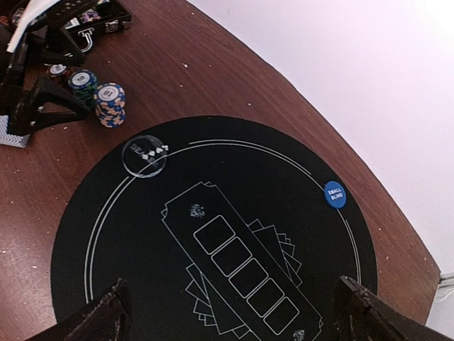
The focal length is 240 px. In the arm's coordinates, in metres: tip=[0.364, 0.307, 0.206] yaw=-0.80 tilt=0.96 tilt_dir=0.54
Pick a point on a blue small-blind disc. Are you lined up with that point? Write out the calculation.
Blue small-blind disc: pixel (334, 194)
Spot straight below the gripper: (182, 293)
Offset right in the image ≈ 0.239 m
Offset up in the image ≈ 0.150 m
Image right, in the arm's axes = (cos(yaw), sin(yaw)) = (cos(-0.80), sin(-0.80)) = (0.697, -0.717)
Image up, in the arm's axes = (-sin(yaw), cos(yaw)) = (0.717, 0.697)
Move = offset right × image right + offset up × image up = 0.239 × (0.697, -0.717) + 0.150 × (0.717, 0.697) = (0.274, -0.067) m
New position = tip + move = (0.364, 0.307) + (0.274, -0.067) = (0.638, 0.240) m
Length of the move = √(0.274² + (-0.067)²) = 0.282 m
Lined up (within 0.02 m)? 0.282 ≥ 0.02, so no
